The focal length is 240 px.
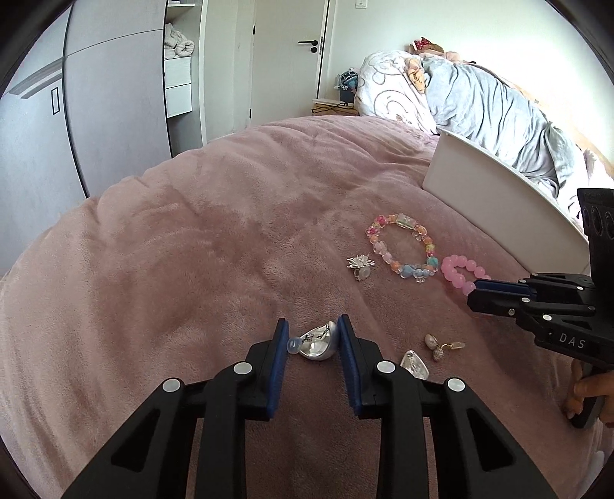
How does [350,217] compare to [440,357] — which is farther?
[350,217]

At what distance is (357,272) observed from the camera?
6.79 inches

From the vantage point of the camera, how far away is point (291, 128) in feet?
1.113

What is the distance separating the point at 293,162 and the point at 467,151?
0.229 m

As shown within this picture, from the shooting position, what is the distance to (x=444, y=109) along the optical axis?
64.4 cm

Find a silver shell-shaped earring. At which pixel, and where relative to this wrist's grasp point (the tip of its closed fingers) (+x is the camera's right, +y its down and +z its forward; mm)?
(318, 341), offset (5, 3, -18)

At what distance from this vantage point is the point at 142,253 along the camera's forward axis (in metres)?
0.142

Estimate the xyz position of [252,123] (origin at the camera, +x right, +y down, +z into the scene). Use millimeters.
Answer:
(-599, -1484, 2097)

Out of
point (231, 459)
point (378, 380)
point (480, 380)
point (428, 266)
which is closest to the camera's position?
point (231, 459)

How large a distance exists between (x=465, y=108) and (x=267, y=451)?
105.2 centimetres

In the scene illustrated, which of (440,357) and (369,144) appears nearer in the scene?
(440,357)

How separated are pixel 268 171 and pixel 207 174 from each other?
6.8cm

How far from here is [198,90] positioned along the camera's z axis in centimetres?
104.0

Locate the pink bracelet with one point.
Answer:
[458,275]

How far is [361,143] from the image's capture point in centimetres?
34.7

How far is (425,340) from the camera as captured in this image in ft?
0.463

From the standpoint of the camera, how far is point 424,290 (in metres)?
0.170

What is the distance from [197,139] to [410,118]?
131.9 cm

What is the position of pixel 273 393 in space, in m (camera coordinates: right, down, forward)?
(-0.012, 0.045, 0.072)
